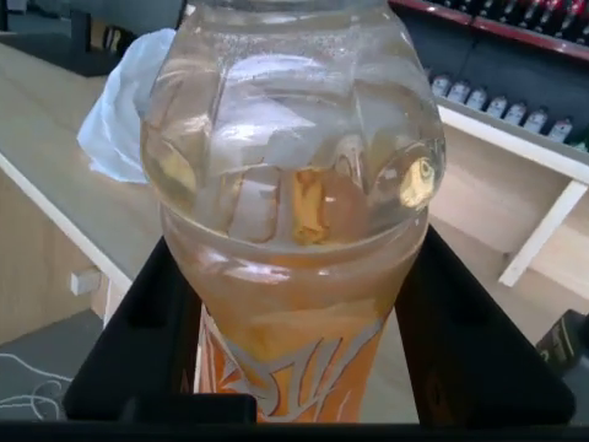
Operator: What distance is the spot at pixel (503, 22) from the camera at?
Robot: About 182 cm.
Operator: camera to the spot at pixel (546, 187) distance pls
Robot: About 58 cm.
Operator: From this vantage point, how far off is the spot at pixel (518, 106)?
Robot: About 188 cm.
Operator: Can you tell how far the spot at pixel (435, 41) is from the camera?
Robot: About 212 cm.
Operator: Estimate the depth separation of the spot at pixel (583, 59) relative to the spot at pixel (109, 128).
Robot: About 120 cm.
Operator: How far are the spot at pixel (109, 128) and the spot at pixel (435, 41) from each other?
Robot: About 204 cm.
